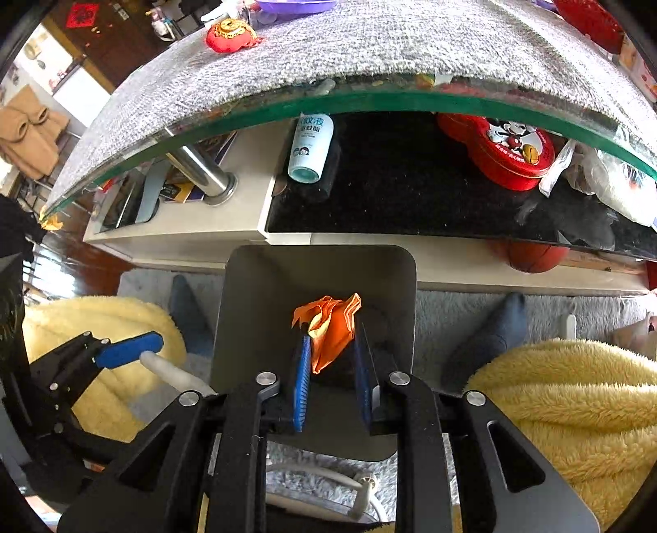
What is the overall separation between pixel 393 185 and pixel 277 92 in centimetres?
18.8

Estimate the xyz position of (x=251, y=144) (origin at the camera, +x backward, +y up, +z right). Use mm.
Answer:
(-317, 179, -109)

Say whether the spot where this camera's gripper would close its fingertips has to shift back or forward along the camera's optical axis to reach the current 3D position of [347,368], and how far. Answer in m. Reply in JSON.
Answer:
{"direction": "forward", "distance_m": 0.068}

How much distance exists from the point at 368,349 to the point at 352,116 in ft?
1.039

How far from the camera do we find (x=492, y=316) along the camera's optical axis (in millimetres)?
356

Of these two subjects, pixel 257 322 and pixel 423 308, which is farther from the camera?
pixel 423 308

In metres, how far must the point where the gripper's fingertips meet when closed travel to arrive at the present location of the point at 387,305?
0.088

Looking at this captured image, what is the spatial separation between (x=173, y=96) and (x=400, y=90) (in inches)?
6.44

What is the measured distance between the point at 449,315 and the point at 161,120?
0.454 meters

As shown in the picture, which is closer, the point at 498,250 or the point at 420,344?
the point at 498,250

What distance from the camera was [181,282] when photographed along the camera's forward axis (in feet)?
1.799

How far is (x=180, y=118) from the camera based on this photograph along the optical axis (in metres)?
0.110

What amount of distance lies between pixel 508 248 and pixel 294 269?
306 mm

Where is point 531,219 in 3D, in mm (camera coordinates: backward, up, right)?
(-209, 55, 225)

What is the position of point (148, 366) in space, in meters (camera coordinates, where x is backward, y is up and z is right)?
(-0.136, -0.069, -0.127)

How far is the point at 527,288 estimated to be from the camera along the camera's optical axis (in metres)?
0.332

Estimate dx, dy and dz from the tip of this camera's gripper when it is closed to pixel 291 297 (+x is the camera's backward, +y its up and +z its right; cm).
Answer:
(-9.8, 1.1, -3.4)

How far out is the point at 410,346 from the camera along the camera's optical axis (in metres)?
0.188

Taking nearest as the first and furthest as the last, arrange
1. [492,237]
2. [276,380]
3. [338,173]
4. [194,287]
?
[276,380] < [492,237] < [338,173] < [194,287]

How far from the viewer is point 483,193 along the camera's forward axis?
22.8 centimetres

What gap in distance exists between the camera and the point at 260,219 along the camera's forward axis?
27.5 centimetres

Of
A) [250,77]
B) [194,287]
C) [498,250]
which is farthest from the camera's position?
[194,287]

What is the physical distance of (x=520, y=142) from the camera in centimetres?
18.5

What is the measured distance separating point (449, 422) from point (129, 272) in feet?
2.920

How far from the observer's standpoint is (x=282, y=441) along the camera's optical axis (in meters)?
0.188

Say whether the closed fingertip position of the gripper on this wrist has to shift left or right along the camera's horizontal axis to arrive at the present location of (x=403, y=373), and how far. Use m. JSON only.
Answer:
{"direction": "right", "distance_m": 0.025}

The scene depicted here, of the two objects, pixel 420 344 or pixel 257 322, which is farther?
pixel 420 344
